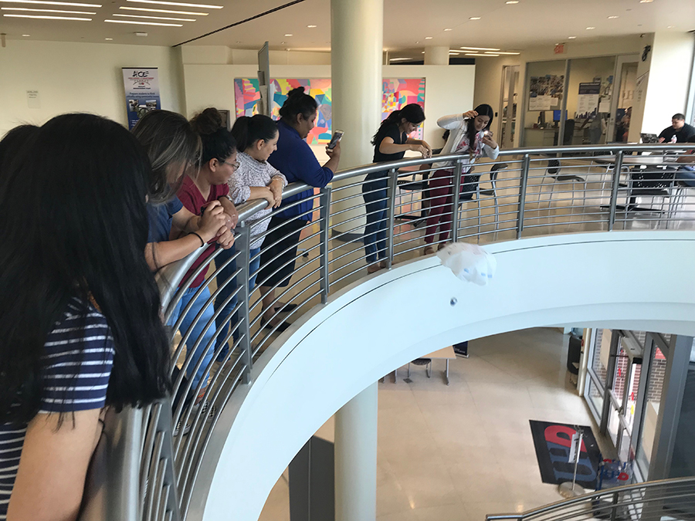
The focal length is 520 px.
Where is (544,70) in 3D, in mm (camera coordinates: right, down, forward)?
(6093, -5867, 16031)

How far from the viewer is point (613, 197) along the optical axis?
17.0 ft

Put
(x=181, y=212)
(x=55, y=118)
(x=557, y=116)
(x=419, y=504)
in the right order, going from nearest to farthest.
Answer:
(x=55, y=118) → (x=181, y=212) → (x=419, y=504) → (x=557, y=116)

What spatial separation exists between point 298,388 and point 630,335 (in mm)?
8814

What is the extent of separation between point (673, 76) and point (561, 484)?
9.48 metres

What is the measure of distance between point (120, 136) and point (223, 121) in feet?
5.87

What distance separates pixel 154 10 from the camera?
8164mm

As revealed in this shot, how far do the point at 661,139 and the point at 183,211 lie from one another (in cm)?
931

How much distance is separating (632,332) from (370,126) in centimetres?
715

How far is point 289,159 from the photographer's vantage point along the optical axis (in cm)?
345

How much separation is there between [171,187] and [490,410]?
10574 mm

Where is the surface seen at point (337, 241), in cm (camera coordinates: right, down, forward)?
(-11, -21, 569)

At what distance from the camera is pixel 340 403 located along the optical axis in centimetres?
414

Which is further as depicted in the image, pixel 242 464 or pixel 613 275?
pixel 613 275

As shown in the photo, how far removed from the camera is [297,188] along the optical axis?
2898 millimetres

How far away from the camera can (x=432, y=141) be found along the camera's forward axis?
15.1 metres

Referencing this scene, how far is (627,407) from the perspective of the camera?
9.83 m

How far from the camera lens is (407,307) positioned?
4.64 meters

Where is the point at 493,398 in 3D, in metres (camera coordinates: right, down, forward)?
(3.27, 3.09, 11.59)

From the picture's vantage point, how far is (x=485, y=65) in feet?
63.7

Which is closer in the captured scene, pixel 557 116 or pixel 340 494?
pixel 340 494

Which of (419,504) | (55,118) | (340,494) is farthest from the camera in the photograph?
(419,504)

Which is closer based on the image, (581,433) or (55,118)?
(55,118)
